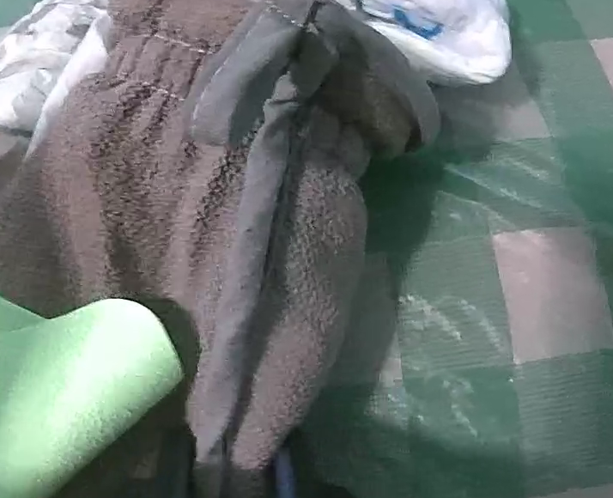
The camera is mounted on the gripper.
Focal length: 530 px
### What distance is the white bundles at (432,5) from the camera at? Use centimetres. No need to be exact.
Around 12 centimetres

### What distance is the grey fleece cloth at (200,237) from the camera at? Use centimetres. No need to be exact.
Around 11 centimetres

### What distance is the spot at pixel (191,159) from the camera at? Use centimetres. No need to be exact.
Around 11 centimetres

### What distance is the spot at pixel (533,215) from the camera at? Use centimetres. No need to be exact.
Around 14 centimetres

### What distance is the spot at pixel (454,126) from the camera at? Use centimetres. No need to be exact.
Around 15 centimetres

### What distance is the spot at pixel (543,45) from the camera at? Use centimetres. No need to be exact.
Around 15 centimetres

